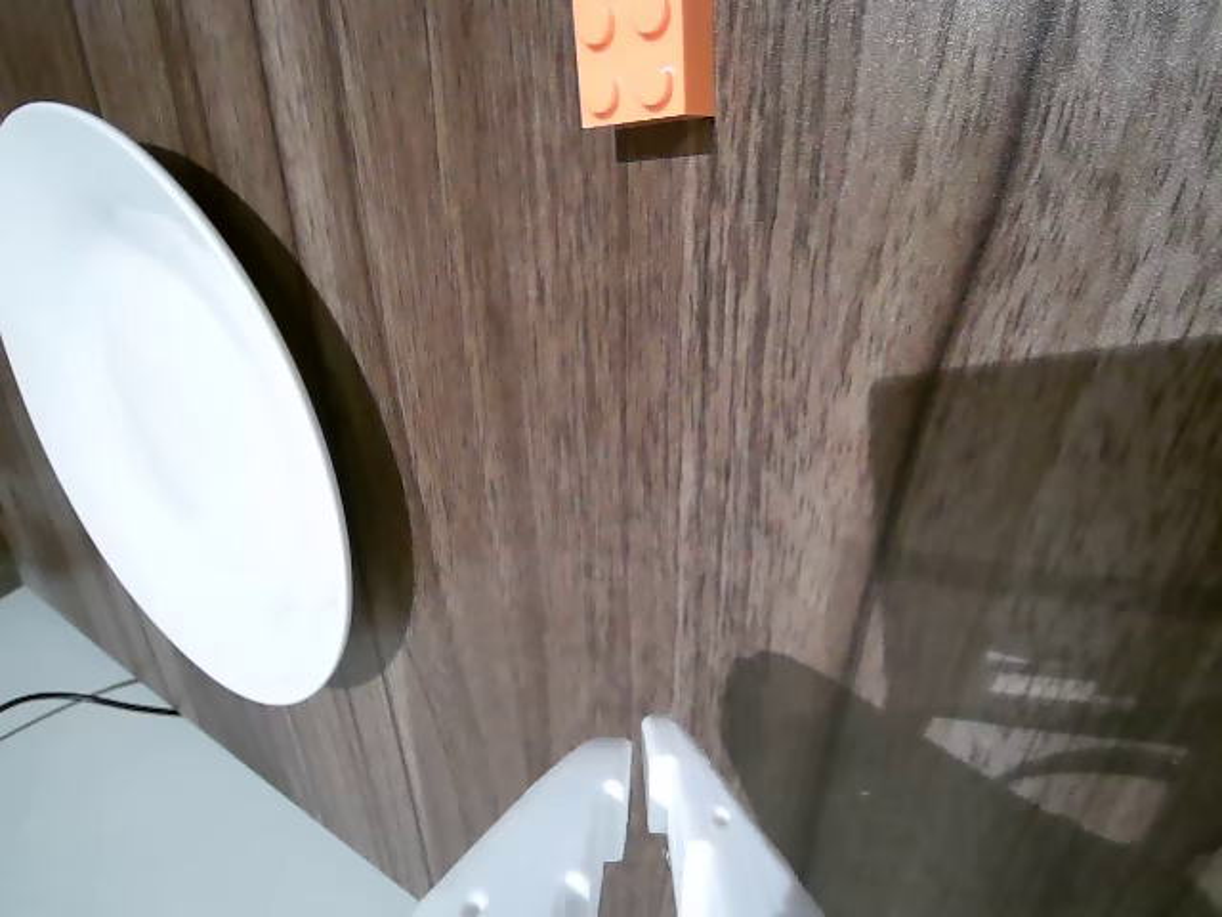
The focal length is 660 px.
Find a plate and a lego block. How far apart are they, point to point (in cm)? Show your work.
Plate: pixel (165, 392), depth ≈ 23.4 cm
Lego block: pixel (648, 63), depth ≈ 9.3 cm
Offset across the image ≈ 15.2 cm
Depth offset = 23.4 - 9.3 = 14.1 cm
Total distance = √(offset across the image² + depth offset²) = √(15.2² + 14.1²) = 20.7 cm
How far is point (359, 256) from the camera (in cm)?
15.8
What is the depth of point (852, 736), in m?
0.125
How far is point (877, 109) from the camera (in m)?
0.088
